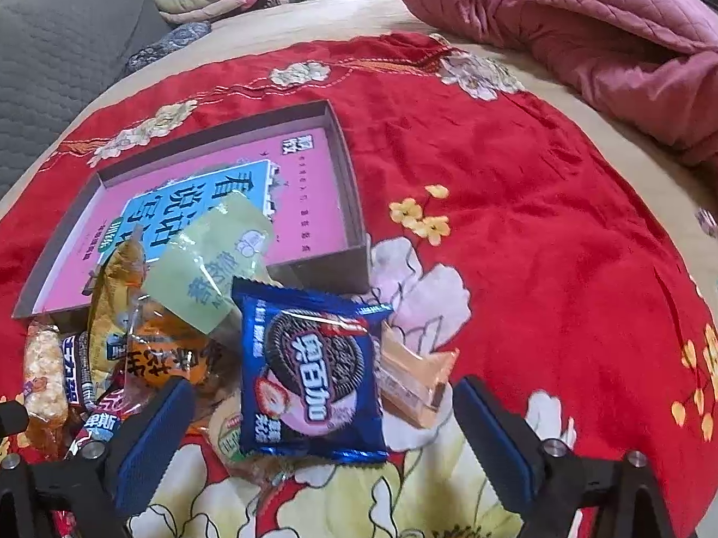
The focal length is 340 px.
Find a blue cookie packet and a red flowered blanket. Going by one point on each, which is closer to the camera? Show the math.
Blue cookie packet: pixel (309, 383), depth ~ 12.5 cm
Red flowered blanket: pixel (527, 260), depth ~ 18.3 cm
Compare the depths: 12.5 < 18.3
Closer to the camera: blue cookie packet
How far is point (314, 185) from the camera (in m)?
0.264
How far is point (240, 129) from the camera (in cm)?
32.7
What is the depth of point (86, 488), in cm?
4.7
